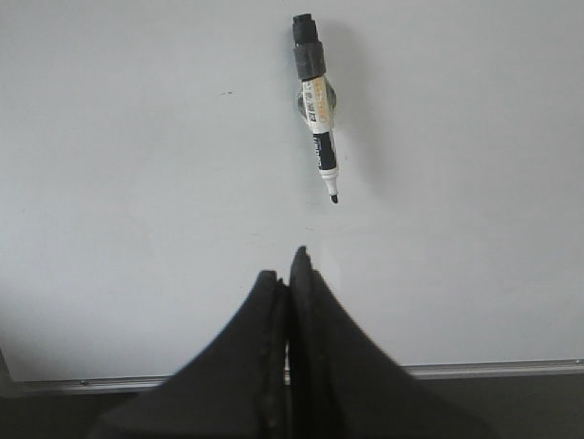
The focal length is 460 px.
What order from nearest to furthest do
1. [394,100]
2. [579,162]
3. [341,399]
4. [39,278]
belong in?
[341,399], [394,100], [579,162], [39,278]

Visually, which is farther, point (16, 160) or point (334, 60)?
point (16, 160)

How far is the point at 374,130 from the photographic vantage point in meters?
0.36

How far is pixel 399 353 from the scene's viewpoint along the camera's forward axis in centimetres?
46.7

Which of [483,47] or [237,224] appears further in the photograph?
[237,224]

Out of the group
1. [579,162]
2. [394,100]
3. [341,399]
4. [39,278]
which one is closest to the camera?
[341,399]

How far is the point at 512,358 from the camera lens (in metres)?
0.47

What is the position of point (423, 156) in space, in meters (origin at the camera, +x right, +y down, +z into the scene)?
(0.106, -0.051, 0.373)

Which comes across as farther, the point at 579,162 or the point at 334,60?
the point at 579,162

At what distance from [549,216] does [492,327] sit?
4.77 inches

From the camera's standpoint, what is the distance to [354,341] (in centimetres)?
8.5

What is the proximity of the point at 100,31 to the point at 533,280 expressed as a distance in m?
0.41

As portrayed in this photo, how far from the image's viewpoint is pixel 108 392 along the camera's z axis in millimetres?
477

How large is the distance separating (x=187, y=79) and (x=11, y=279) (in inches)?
9.49

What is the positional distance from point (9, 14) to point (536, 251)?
455 millimetres

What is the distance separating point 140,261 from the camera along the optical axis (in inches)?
16.16

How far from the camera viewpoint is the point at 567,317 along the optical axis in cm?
44.8

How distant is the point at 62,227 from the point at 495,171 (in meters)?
0.36

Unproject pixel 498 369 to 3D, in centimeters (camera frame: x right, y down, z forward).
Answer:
(20.3, 14.7, 47.1)

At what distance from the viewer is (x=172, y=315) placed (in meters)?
0.44

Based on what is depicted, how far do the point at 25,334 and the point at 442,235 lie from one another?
1.288 feet

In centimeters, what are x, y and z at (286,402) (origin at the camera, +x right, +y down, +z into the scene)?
(-0.1, 3.4, 9.0)

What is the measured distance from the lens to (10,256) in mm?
403
